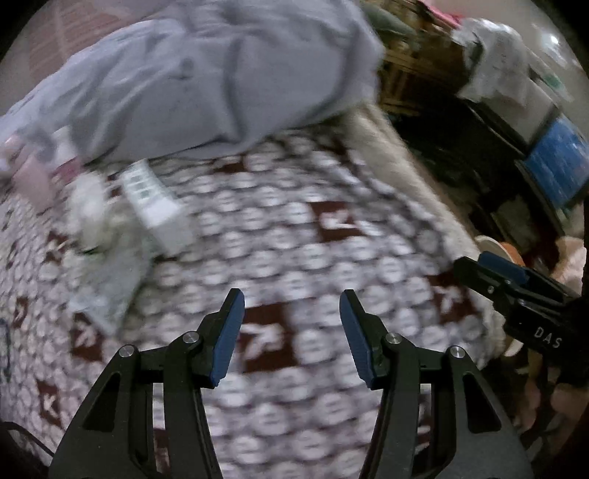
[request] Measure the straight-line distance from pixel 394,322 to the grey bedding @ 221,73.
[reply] About 12.9 inches
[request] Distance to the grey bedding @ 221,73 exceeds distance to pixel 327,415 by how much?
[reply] About 2.9 inches
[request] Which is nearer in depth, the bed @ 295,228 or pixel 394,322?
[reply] Pixel 394,322
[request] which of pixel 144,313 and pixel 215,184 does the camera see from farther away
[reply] Pixel 215,184
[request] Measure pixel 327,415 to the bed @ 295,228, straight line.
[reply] About 7.1 inches
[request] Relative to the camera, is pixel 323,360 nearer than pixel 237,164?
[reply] Yes
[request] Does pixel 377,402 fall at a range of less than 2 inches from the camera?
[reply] No
